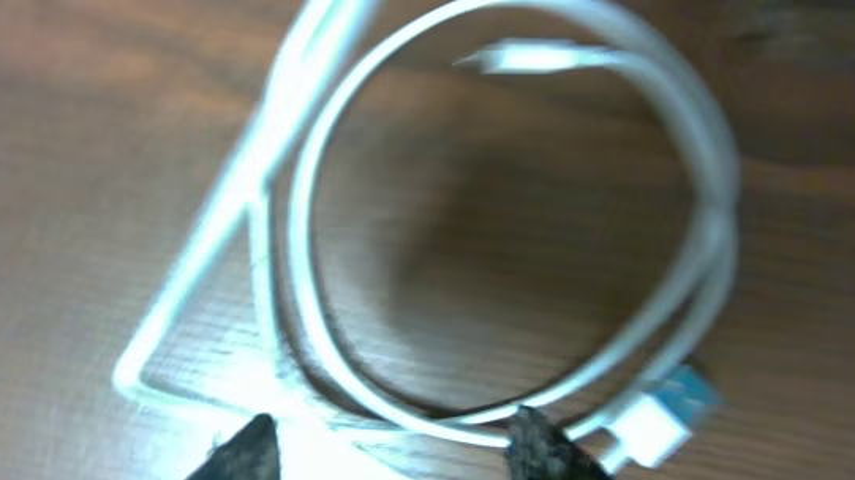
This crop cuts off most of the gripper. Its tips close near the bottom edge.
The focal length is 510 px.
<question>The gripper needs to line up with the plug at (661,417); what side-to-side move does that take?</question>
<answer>Right 75 mm.</answer>
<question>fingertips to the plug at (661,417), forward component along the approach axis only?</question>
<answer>39 mm.</answer>
